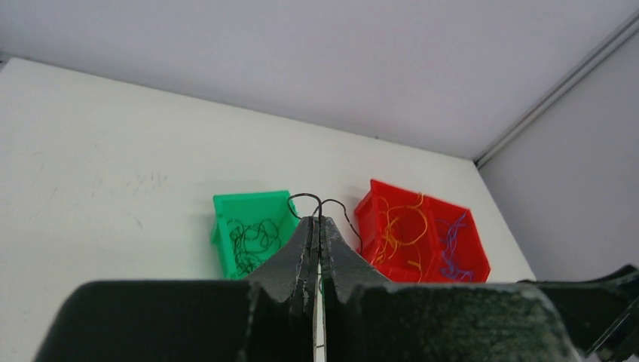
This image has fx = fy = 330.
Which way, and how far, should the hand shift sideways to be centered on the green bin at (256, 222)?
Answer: Left: 4.4 inches.
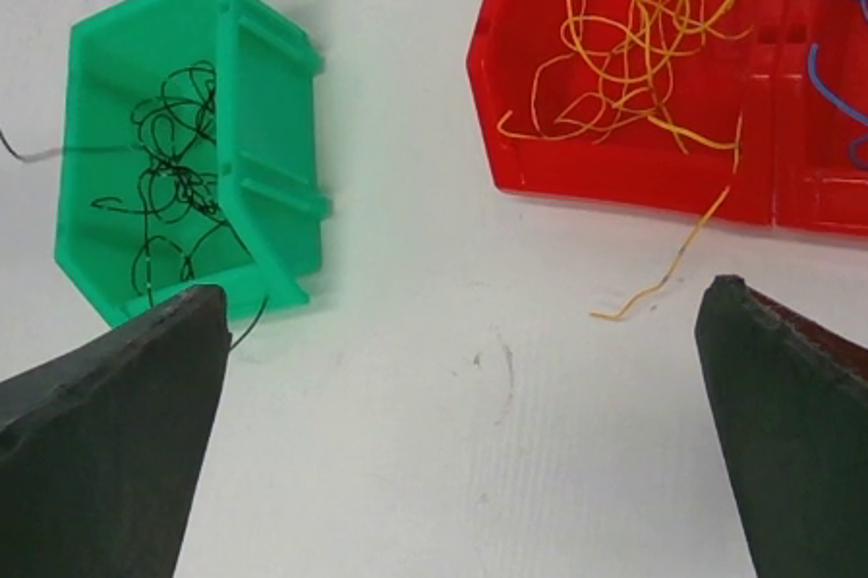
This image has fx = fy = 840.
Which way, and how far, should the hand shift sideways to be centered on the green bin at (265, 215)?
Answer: Left: 3.8 inches.
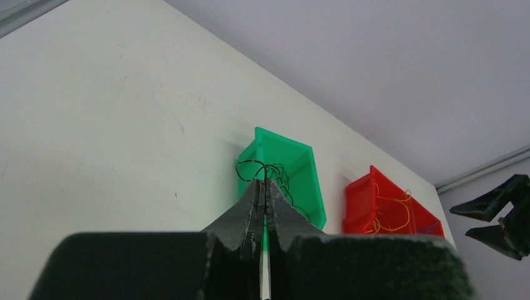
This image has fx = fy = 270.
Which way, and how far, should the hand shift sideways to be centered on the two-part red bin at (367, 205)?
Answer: Right: 7.7 inches.
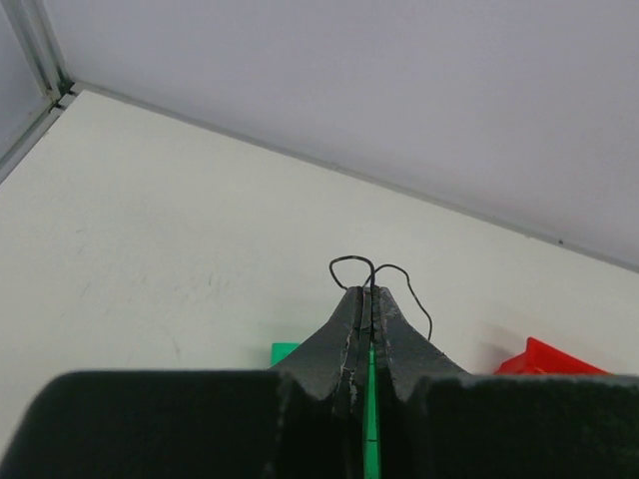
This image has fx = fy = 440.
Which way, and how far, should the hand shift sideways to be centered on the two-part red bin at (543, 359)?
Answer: Right: 7.9 inches.
